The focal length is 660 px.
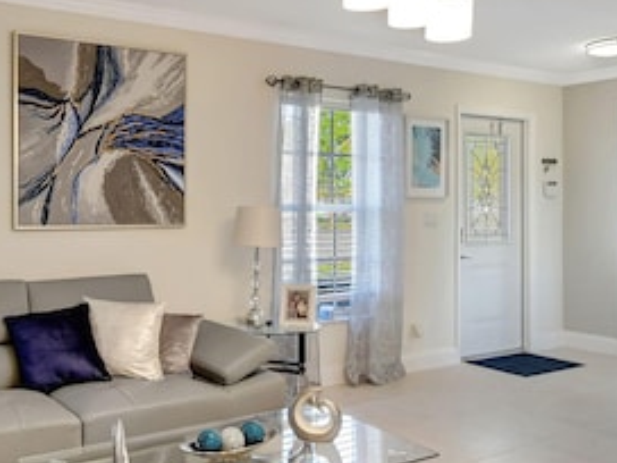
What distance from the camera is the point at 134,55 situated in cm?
381

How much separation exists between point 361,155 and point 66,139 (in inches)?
91.0

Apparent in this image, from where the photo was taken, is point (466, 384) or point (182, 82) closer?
point (182, 82)

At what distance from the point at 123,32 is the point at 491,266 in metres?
3.94

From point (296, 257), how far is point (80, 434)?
227 cm

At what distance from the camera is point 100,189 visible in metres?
3.72

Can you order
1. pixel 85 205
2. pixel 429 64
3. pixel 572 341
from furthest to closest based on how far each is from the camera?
pixel 572 341
pixel 429 64
pixel 85 205

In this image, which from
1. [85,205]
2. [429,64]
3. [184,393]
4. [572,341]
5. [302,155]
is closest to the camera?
[184,393]

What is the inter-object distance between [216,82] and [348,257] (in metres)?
1.69

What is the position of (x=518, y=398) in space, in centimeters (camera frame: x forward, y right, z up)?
(495, 135, -111)

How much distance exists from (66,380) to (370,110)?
304cm

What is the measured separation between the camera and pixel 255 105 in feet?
14.6

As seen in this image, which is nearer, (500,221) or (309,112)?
(309,112)

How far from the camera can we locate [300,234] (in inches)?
182

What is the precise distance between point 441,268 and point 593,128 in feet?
6.73

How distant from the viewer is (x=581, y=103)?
662 cm

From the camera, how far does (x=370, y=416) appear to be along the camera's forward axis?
432 centimetres

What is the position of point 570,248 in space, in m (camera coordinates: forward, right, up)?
(6.75, 2.32, -0.13)

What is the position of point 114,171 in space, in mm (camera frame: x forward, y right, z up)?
(3771, -1162, 360)

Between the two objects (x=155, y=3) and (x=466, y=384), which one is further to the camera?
(x=466, y=384)

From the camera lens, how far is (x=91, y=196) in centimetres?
369

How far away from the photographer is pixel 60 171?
354 centimetres

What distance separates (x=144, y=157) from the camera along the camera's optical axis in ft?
12.8
